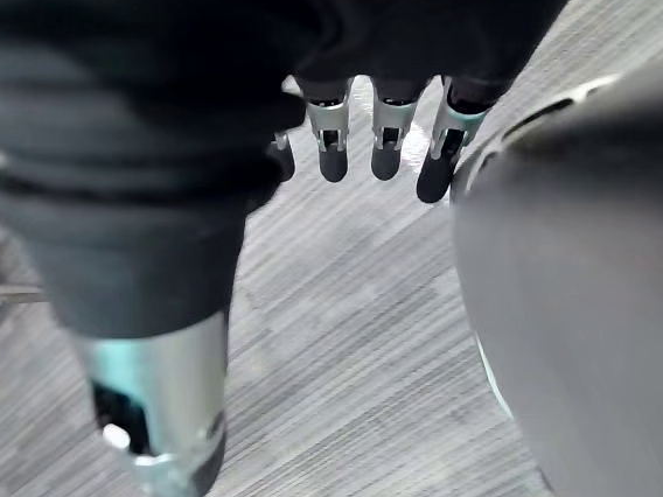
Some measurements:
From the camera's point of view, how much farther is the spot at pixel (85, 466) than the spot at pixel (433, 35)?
648 millimetres
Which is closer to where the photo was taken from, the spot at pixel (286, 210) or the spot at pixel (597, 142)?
the spot at pixel (597, 142)
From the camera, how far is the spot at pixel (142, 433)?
62 millimetres
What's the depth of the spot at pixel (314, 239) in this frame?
621 millimetres
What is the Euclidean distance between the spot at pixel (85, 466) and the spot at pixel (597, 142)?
980 millimetres
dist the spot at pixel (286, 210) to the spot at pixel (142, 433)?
585 millimetres
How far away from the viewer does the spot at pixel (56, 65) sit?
40 millimetres
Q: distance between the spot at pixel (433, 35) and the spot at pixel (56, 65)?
65 millimetres
